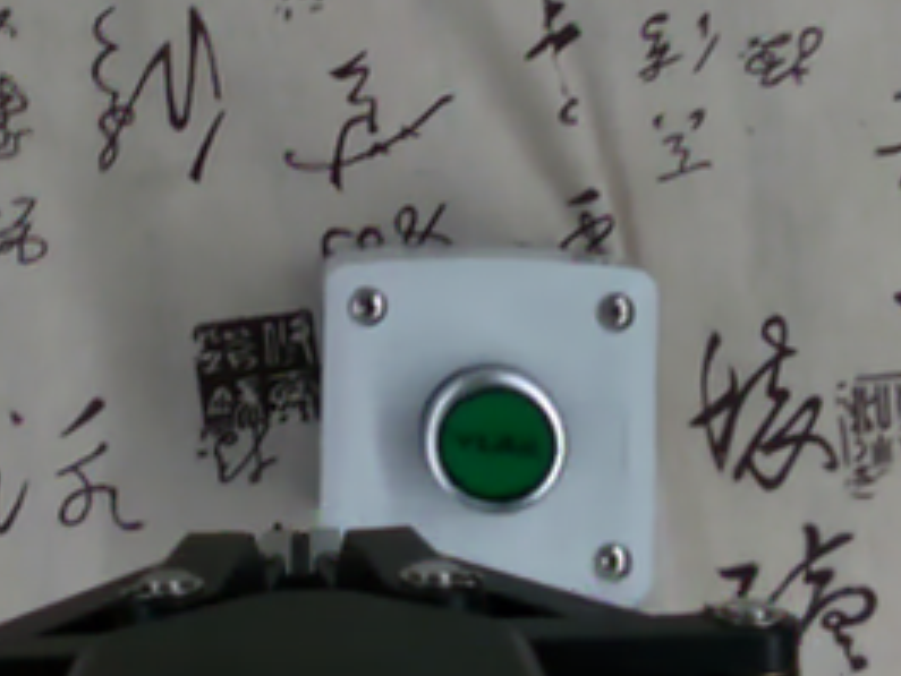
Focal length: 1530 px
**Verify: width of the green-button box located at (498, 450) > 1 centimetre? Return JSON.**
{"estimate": true}

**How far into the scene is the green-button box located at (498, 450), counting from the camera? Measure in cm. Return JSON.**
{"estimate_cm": 31.1}

